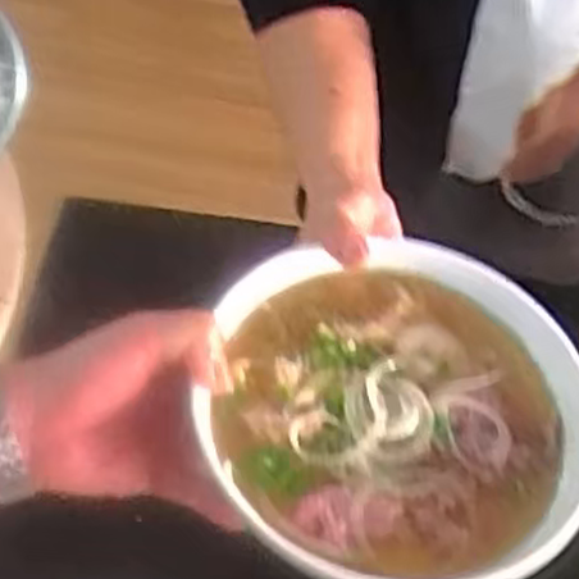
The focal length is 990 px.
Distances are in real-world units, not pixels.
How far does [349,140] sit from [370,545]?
10.46 inches

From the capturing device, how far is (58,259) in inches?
37.47

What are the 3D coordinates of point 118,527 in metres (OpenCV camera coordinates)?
(-0.149, 0.207, 0.842)

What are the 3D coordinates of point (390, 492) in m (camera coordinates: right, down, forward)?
(0.047, 0.096, 0.472)

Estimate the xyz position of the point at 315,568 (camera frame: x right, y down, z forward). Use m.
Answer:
(0.011, 0.123, 0.435)

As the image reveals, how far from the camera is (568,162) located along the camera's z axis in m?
0.709

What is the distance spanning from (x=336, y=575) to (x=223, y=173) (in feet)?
4.505

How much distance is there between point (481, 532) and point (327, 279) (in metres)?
0.149

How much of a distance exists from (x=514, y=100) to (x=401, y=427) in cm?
27.3

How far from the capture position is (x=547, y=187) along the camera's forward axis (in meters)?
0.732

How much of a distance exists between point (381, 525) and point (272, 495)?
5.2 cm

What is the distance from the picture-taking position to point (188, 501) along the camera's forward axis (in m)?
0.479

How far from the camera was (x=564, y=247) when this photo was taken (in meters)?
0.794

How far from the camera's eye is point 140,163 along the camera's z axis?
1.754 meters

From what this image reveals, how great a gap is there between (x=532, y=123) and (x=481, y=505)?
0.298m

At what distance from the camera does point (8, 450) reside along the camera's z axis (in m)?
0.454

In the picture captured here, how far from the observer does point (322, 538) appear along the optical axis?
1.499 feet

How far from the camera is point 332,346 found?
20.46 inches
